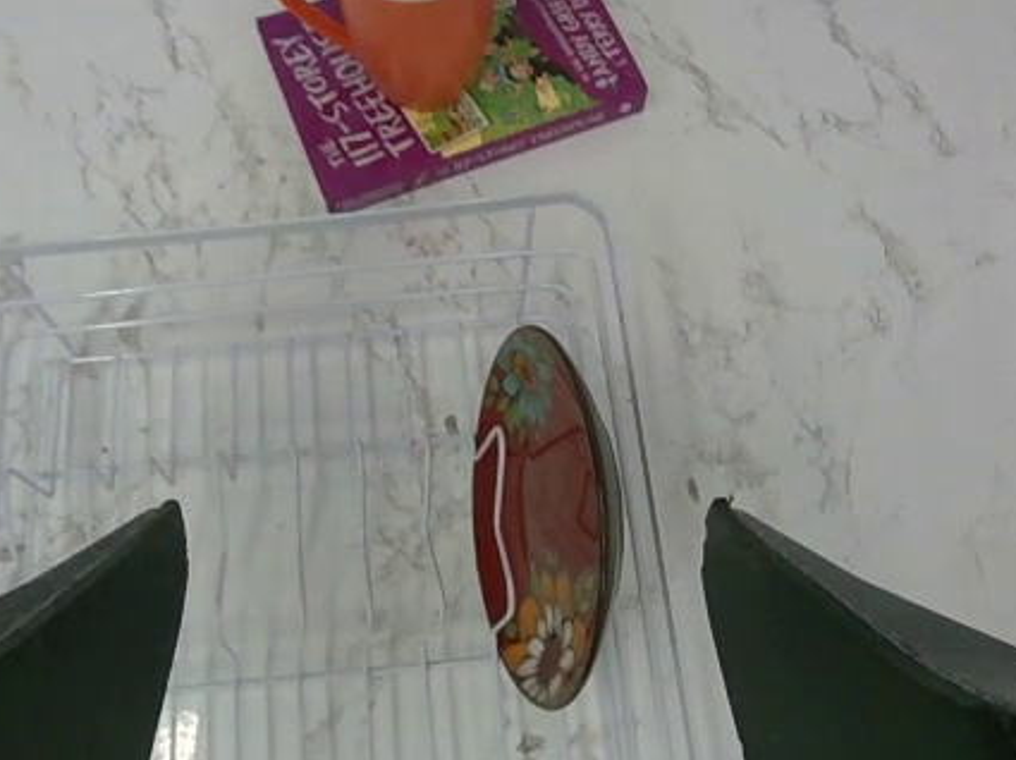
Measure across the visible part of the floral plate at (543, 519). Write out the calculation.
Real size ≈ 15.5 cm
Edges: (533, 325), (557, 709)
Size in pixels = √((557 - 533)² + (709 - 325)²) = 385 px
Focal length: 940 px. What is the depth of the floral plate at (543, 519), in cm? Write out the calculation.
Depth = focal length × real size / size in pixels = 940 × 15.5 / 385 = 37.8 cm
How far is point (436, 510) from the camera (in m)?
0.483
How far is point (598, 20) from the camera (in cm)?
55.0
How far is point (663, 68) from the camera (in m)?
0.569
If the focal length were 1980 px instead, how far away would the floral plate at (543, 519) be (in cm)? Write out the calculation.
Depth = focal length × real size / size in pixels = 1980 × 15.5 / 385 = 79.7 cm
